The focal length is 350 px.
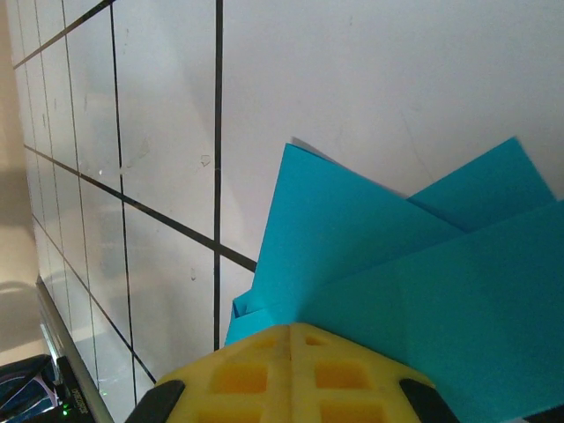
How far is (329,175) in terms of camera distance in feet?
0.262

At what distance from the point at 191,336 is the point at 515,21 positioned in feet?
0.486

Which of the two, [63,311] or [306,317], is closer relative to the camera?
[306,317]

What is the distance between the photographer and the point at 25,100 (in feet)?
1.387

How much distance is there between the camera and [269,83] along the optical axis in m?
0.094

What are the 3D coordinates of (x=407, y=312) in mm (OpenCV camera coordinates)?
(24, 18, 66)

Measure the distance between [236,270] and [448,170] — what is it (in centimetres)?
7.6

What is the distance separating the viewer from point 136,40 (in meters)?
0.155

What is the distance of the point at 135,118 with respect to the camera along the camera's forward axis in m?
0.167

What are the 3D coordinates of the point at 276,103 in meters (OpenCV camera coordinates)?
(-0.001, -0.030, 0.093)

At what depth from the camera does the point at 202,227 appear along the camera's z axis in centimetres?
13.2

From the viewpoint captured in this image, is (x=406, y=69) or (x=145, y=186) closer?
(x=406, y=69)

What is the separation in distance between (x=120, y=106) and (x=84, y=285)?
0.641ft

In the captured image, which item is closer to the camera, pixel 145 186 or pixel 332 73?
pixel 332 73

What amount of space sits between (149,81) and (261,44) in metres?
0.077

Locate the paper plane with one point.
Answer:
[397,256]

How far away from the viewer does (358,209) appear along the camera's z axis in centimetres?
7.4

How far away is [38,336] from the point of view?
0.614 meters
